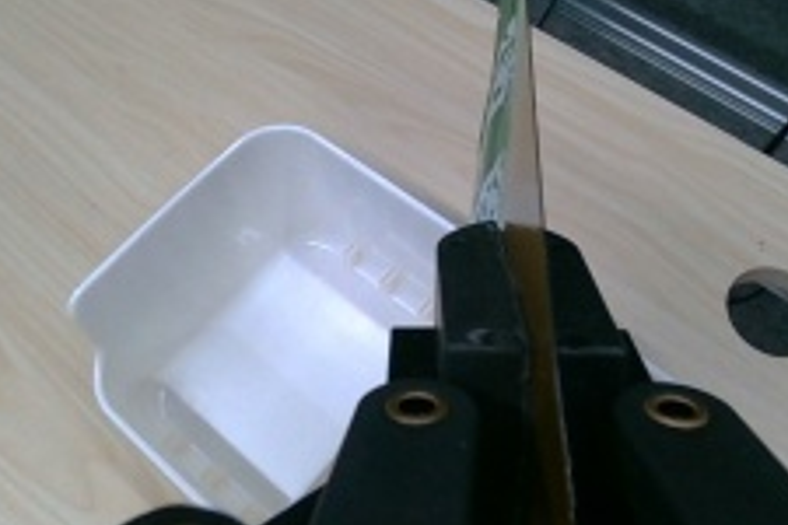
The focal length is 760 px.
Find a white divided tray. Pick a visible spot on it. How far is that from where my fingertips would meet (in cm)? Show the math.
Where the fingertips would meet: pixel (483, 271), depth ≈ 11.2 cm
White divided tray: pixel (239, 306), depth ≈ 39.0 cm
Forward = object depth - fingertip depth = 39.0 - 11.2 = 27.8 cm
Right of the fingertips ≈ -10.2 cm
Down from the fingertips ≈ 3.4 cm
Distance = √(forward² + right² + down²) = √(27.8² + (-10.2)² + 3.4²) = 29.8 cm
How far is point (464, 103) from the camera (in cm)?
45.6
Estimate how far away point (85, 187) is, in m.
0.433
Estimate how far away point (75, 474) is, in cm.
35.8
